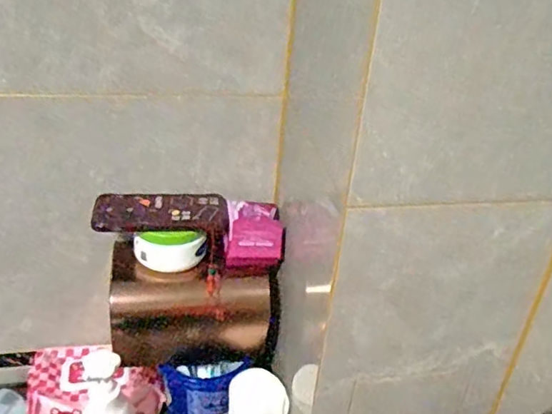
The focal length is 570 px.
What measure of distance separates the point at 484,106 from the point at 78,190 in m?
0.502

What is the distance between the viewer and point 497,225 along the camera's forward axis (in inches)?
20.93

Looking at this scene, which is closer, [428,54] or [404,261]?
[428,54]

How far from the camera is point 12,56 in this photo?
2.094ft

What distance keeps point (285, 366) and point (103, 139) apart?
15.26 inches

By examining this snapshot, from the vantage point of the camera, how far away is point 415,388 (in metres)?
0.636

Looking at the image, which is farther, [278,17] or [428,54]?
[278,17]

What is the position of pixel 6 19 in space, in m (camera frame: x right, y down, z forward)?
(-0.292, -0.203, 0.616)

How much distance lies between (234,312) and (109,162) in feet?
0.812

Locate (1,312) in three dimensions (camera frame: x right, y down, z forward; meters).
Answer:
(-0.397, 0.153, 0.820)

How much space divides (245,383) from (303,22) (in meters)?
0.460

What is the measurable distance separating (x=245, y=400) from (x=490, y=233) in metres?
0.394

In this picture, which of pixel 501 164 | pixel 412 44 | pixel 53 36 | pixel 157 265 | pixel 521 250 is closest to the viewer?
pixel 412 44

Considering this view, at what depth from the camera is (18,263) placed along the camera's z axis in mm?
782

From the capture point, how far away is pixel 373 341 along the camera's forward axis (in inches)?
22.84

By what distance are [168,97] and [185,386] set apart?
0.390m

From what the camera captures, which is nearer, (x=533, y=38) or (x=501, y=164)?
(x=533, y=38)

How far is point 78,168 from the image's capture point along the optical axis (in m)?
0.714

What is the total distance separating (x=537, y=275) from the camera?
567mm

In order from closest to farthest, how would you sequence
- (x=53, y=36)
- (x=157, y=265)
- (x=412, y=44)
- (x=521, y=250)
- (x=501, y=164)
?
1. (x=412, y=44)
2. (x=501, y=164)
3. (x=521, y=250)
4. (x=53, y=36)
5. (x=157, y=265)

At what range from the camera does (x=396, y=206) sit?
499 millimetres

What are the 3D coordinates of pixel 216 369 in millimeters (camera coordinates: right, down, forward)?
(-86, 232, 811)

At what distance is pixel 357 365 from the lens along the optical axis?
0.595 m
